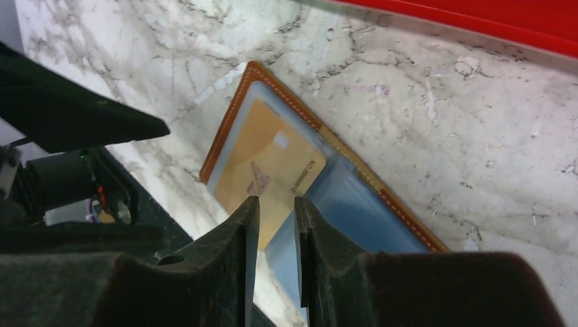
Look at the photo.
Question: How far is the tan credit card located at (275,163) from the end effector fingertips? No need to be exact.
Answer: 3 cm

